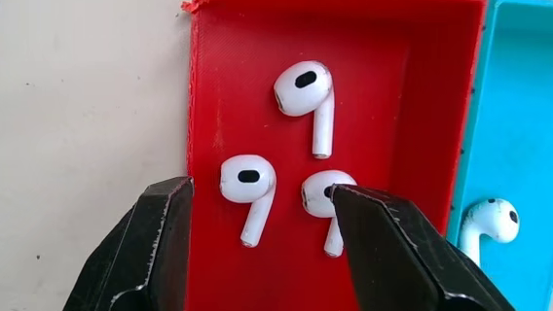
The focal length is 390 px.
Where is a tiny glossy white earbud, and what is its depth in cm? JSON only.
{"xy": [303, 89], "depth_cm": 11.3}
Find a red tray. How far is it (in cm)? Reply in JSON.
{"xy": [395, 44], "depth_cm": 12.2}
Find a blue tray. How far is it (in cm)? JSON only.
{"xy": [506, 162], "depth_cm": 13.7}
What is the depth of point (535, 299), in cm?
14.8
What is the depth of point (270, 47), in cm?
12.0
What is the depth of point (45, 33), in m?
0.117
